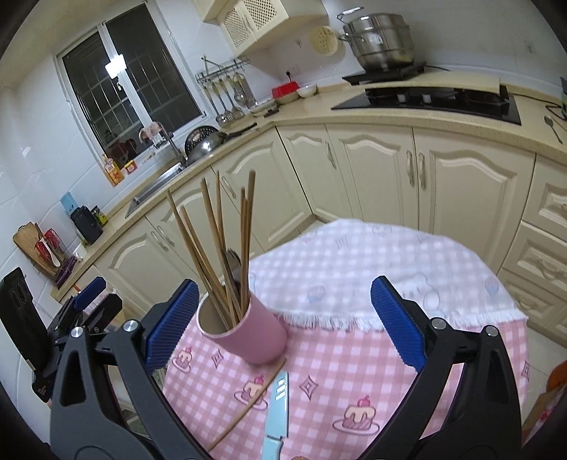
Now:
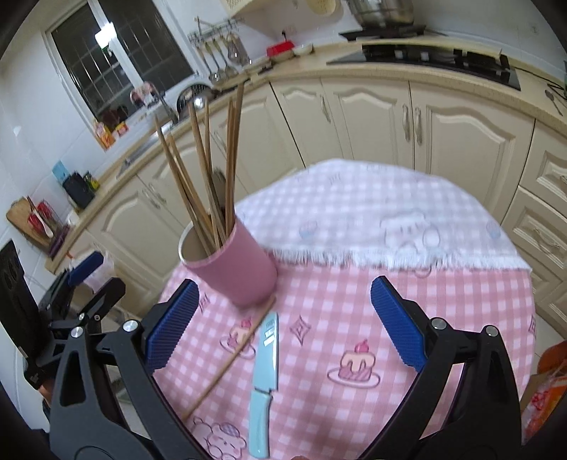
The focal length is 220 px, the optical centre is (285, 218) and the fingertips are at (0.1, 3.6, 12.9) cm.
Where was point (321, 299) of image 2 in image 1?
[328, 361]
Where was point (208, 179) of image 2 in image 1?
[222, 257]
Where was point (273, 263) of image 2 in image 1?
[283, 327]
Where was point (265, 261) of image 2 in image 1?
[275, 325]
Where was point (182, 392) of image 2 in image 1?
[197, 435]
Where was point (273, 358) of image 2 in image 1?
[284, 410]
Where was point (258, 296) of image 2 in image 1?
[269, 356]
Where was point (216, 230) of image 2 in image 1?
[231, 302]
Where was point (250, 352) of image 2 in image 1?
[262, 405]
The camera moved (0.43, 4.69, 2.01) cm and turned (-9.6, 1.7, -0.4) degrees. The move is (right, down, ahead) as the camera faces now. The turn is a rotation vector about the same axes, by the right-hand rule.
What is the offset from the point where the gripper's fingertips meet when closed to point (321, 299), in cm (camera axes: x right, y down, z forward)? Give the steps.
Match in image 1: (328, 361)
Lens distortion: too large to triangulate
Estimated depth ≈ 24.6 cm
Right of the camera ≈ 4.3 cm
Down from the camera ≈ 9.8 cm
Offset = (right, down, depth) - fingertips = (4.3, 9.8, 24.6) - (0.1, 3.6, 12.9) = (4.2, 6.2, 11.7) cm
Is that point where the fingertips would close? no
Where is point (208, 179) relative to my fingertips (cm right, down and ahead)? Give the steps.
Match in image 1: (222, 257)
Lens distortion: too large to triangulate
Estimated depth ≈ 23.1 cm
Right of the camera ≈ -8.6 cm
Down from the camera ≈ -4.3 cm
Offset = (right, down, depth) - fingertips = (-8.6, -4.3, 23.1) - (0.1, 3.6, 12.9) = (-8.7, -7.9, 10.2) cm
Is that point where the fingertips would close? no
